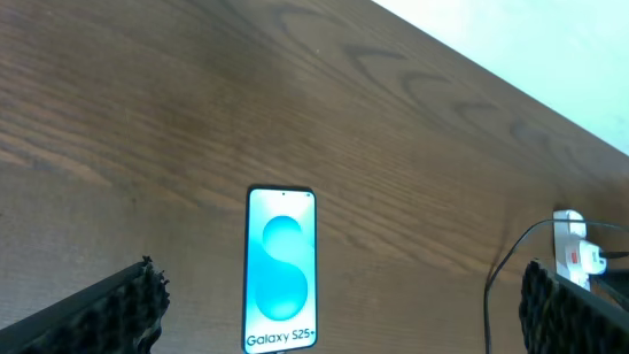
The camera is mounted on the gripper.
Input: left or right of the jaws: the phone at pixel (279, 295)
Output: left
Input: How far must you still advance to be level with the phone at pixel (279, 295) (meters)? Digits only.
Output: 0.198
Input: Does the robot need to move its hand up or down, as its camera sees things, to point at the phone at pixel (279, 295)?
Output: down
